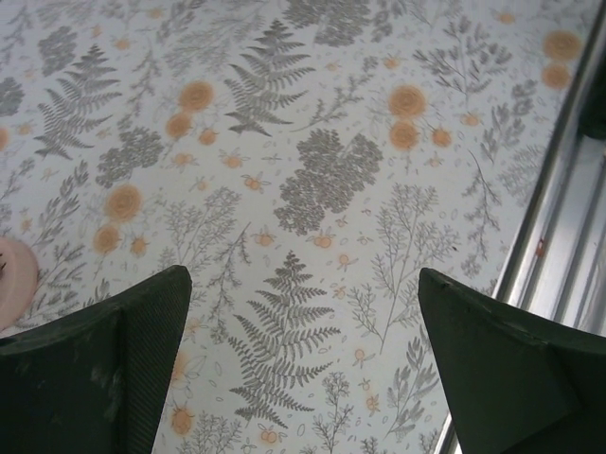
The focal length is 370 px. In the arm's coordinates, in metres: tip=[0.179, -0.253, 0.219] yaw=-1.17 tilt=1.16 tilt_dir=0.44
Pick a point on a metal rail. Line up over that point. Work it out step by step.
Metal rail: pixel (559, 256)
Going straight down, the gripper lands at: (327, 311)
Gap right in the picture ~ 0.218 m
Gap up in the picture ~ 0.050 m
Picture right, in the arm's axes = (cos(yaw), sin(yaw)) = (cos(-1.17), sin(-1.17)) = (0.390, -0.921)
Picture up, in the arm's axes = (-sin(yaw), cos(yaw)) = (0.921, 0.390)
Move = gap right * picture right + gap up * picture up = 0.218 * (0.390, -0.921) + 0.050 * (0.921, 0.390) = (0.131, -0.181) m
Goal = tip + move = (0.179, -0.253) + (0.131, -0.181) = (0.310, -0.434) m
Length of the move = sqrt(0.131**2 + (-0.181)**2) = 0.223 m
Lined up before moving (within 0.02 m)? 0.223 >= 0.02, so no
